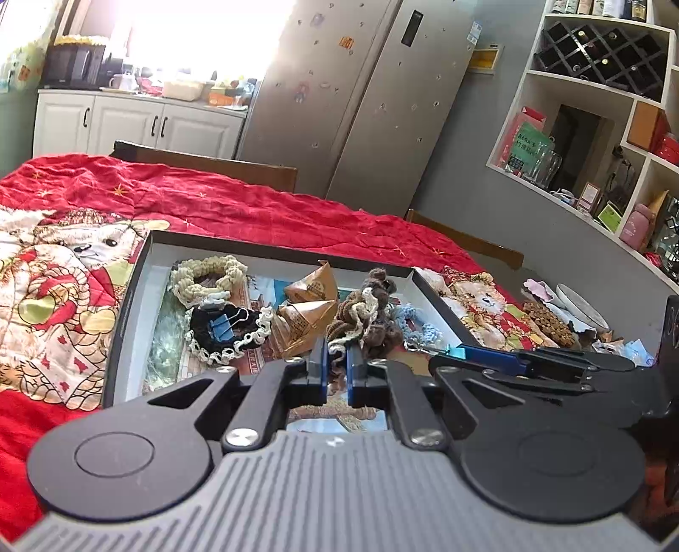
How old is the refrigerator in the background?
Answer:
The photo can't show how old the refrigerator is.
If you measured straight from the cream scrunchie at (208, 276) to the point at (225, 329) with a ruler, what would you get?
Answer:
Approximately 77 mm.
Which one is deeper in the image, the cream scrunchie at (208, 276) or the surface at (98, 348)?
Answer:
The cream scrunchie at (208, 276), I'd say.
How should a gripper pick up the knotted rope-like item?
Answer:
Pinch it firmly around a thick knotted part and lift slowly so that loose strands don't snag.
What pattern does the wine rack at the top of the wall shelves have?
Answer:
A diamond lattice
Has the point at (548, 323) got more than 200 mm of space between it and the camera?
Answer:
yes
